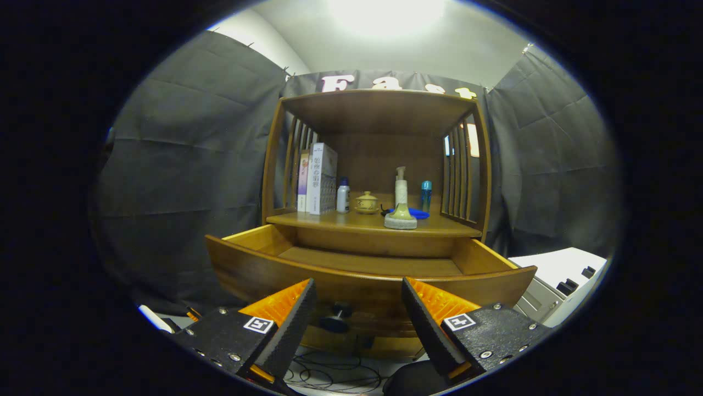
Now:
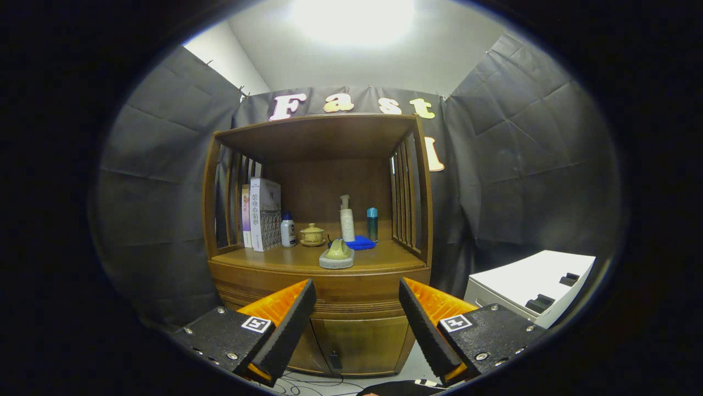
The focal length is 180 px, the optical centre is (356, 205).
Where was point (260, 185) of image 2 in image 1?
[323, 149]
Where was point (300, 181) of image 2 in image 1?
[356, 152]
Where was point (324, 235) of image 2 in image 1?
[378, 204]
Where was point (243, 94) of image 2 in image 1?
[287, 74]
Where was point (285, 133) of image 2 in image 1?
[347, 104]
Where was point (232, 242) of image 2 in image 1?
[286, 204]
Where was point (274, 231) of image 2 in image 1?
[329, 196]
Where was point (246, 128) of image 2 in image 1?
[310, 96]
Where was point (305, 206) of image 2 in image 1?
[356, 177]
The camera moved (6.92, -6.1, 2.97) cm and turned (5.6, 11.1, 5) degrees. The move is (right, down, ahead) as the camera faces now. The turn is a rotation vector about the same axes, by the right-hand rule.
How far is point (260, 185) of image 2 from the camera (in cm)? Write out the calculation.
In image 1: (323, 149)
Lens distortion: too large to triangulate
Estimated depth ~ 48.7 cm
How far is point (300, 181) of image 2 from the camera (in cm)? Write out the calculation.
In image 1: (356, 152)
Lens distortion: too large to triangulate
Estimated depth ~ 70.8 cm
